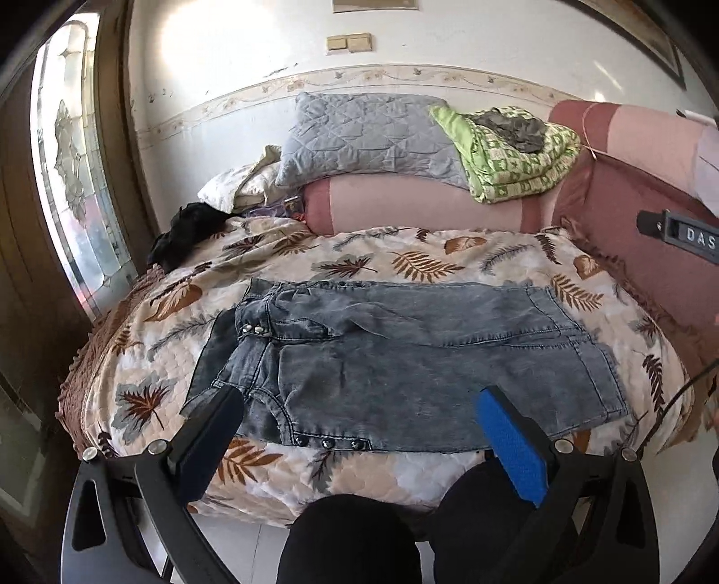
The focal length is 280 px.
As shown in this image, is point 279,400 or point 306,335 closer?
point 279,400

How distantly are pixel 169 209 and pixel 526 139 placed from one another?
5.244ft

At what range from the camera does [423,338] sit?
1.332 ft

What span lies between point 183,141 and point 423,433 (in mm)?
1434

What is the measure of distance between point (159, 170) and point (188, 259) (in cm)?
76.6

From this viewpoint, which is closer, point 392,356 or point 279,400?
point 279,400

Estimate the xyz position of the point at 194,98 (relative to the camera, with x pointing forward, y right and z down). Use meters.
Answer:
(0.795, -0.735, -0.946)

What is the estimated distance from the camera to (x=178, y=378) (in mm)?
374

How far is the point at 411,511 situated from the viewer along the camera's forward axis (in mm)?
271

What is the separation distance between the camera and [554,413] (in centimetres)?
27.2

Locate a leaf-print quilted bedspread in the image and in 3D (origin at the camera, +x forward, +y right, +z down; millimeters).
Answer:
(405, 256), at (662, 115, -128)

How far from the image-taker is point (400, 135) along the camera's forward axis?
70.5cm

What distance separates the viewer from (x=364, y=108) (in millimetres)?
750

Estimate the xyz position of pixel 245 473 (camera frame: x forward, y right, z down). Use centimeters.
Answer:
(28.0, -14.2, 20.6)

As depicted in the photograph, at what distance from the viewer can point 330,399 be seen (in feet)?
1.054

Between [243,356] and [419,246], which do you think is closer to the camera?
[243,356]

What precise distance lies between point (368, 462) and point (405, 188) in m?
0.745

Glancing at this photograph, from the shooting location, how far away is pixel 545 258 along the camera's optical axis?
2.020ft
